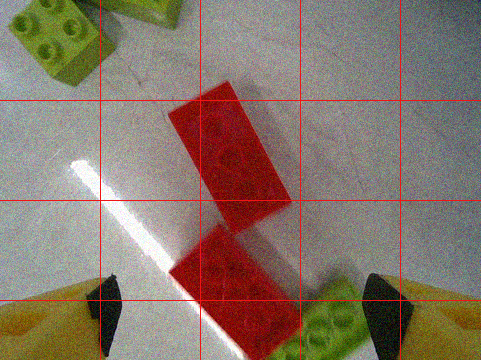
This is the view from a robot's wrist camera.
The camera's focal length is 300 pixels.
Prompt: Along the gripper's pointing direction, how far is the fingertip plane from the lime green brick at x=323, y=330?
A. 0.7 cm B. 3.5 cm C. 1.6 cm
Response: B.

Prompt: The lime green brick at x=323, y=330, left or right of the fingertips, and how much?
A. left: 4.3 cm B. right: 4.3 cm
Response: B.

